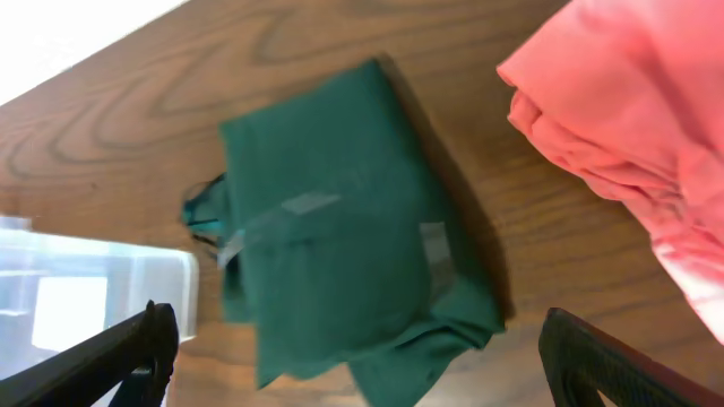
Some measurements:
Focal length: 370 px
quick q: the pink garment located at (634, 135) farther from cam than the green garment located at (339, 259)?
no
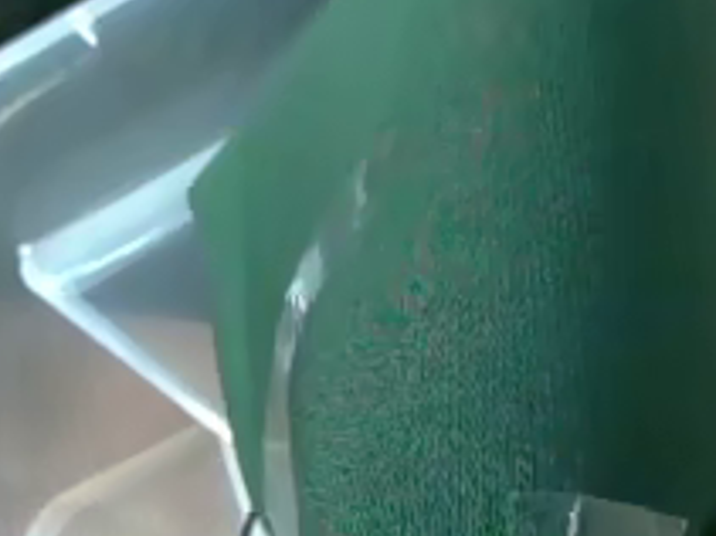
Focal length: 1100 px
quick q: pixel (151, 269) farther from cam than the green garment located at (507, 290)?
yes
